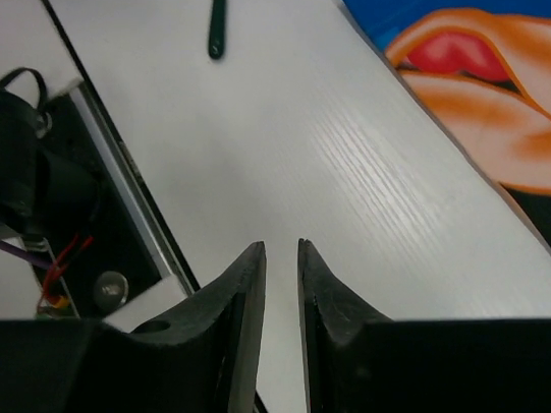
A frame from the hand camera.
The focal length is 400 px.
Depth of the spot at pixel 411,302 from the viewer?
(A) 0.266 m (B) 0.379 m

(A)

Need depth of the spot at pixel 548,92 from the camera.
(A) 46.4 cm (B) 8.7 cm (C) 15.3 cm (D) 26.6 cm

(D)

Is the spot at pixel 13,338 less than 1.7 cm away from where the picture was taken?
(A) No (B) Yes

(A)

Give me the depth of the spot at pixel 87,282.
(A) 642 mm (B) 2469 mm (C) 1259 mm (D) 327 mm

(D)

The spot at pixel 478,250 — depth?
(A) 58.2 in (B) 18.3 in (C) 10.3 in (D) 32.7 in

(C)

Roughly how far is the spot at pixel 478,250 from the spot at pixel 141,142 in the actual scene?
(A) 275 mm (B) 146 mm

(A)

